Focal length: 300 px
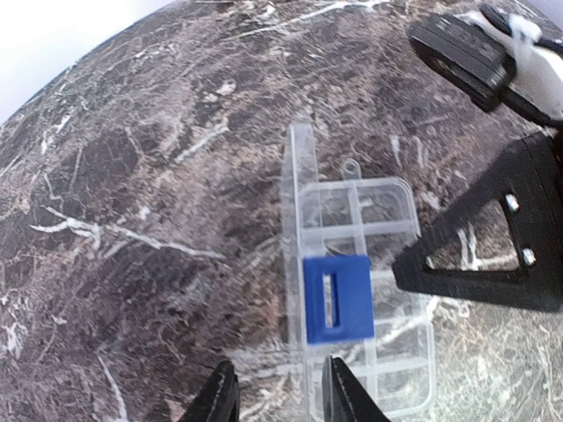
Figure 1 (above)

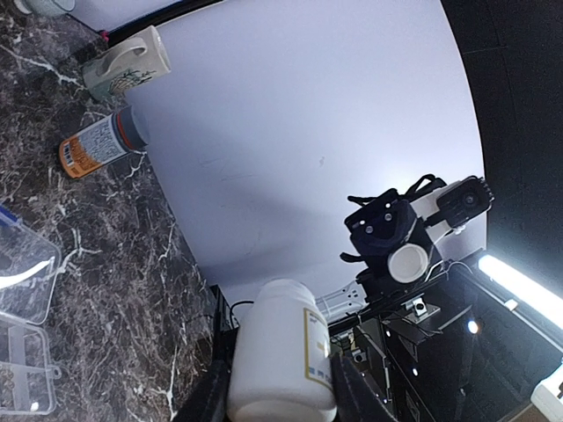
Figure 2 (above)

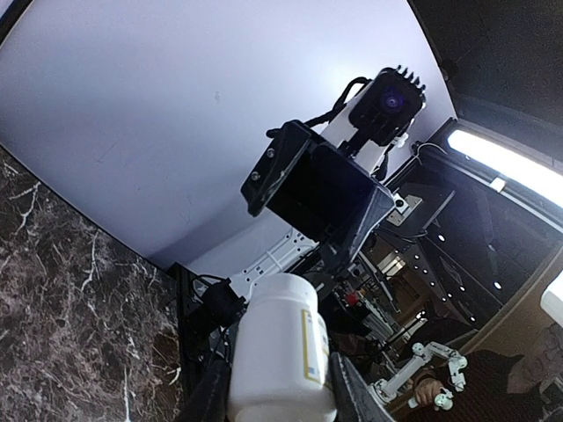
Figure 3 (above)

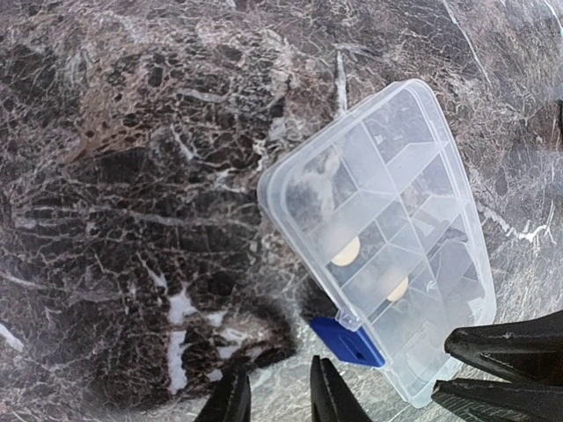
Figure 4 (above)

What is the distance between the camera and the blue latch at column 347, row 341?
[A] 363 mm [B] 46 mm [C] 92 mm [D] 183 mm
C
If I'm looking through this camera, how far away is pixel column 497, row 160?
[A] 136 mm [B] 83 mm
A
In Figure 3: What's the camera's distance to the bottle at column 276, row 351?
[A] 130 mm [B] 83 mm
B
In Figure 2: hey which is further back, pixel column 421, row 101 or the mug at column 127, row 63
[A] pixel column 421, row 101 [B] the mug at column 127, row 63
A
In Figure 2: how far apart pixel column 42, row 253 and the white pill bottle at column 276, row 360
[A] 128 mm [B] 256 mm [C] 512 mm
B
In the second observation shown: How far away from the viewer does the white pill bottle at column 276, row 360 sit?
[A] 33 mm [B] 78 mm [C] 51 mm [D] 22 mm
B
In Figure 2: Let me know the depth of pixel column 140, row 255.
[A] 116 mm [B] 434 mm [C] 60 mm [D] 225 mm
B
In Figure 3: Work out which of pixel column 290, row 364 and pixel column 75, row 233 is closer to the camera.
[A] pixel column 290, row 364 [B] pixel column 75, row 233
A
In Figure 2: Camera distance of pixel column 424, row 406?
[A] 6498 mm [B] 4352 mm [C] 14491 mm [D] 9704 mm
B
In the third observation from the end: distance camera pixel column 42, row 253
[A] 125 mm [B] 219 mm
B
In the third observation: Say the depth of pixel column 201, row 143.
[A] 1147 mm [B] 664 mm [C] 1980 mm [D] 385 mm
B
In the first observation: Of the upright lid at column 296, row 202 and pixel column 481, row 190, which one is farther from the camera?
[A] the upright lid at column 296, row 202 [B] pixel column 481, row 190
A
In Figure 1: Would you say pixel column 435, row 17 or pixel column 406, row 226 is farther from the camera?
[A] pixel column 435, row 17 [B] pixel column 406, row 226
B
